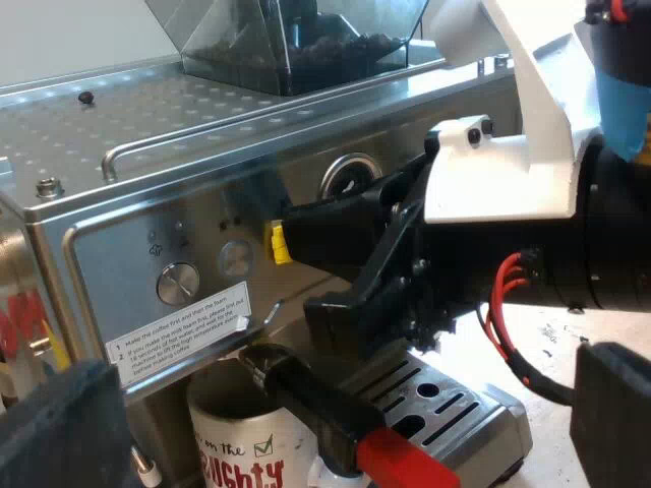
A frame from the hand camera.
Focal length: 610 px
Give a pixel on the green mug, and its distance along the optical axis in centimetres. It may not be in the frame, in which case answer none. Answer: none
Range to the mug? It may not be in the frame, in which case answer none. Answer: The camera is 37.9 centimetres from the mug.
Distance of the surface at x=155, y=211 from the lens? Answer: Its depth is about 24.8 centimetres.
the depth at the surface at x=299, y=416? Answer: The depth is 31.7 centimetres.
